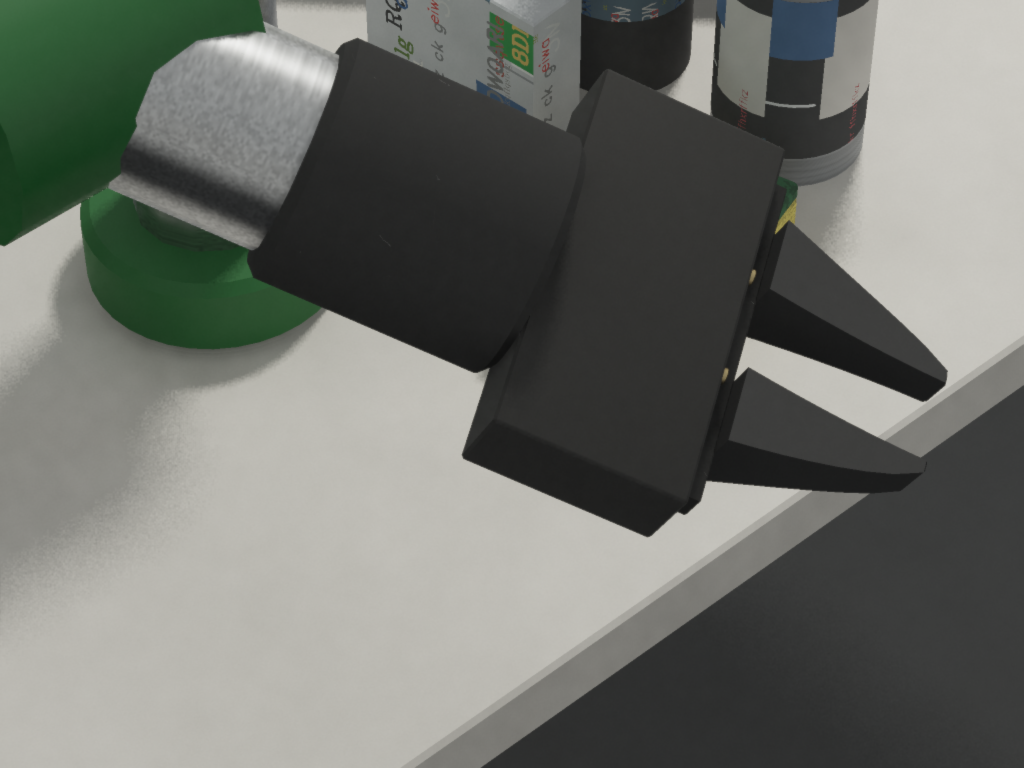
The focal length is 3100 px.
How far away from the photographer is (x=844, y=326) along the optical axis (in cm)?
89.5

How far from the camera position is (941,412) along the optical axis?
1173mm

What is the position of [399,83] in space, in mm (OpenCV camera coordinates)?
(-31, -82, 847)

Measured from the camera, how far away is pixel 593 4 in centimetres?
125.3

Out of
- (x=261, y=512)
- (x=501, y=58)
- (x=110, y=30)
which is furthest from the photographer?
(x=501, y=58)

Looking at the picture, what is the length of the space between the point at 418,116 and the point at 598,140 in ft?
0.220

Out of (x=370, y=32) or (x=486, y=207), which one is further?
(x=370, y=32)

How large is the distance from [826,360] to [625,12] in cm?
37.4

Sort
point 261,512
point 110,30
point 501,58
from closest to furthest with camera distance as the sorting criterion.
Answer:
point 110,30, point 261,512, point 501,58

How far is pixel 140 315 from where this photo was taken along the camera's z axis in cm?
117.5

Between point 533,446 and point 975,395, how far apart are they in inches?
15.02

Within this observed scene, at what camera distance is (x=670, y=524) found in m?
1.123

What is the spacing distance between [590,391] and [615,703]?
41.90 inches

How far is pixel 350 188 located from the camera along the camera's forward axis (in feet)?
2.736

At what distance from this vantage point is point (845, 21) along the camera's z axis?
1190 millimetres

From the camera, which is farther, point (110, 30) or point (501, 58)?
point (501, 58)

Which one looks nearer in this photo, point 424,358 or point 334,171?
point 334,171

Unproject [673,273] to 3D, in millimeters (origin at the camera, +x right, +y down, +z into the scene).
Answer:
(46, -31, 877)

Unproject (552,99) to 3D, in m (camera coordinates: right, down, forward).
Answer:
(0.016, -0.114, 1.243)

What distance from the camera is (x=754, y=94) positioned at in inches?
47.95

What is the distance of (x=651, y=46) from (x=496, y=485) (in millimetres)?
229

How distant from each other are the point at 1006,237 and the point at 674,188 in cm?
36.9

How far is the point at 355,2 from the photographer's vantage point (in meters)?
1.327
